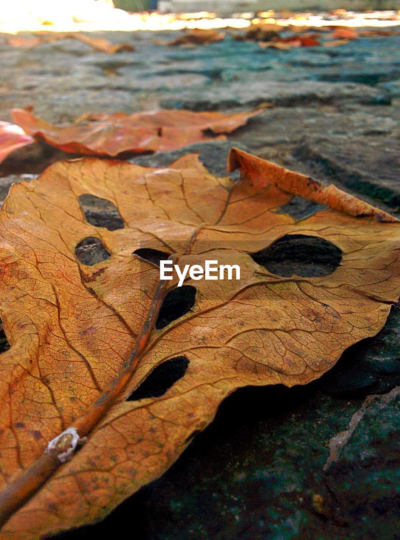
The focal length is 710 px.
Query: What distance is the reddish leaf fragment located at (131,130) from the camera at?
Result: From the lens, the reddish leaf fragment located at (131,130) is about 11 in away.
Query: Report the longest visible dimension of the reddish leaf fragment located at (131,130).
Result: In real life, the reddish leaf fragment located at (131,130) is about 4 in long.
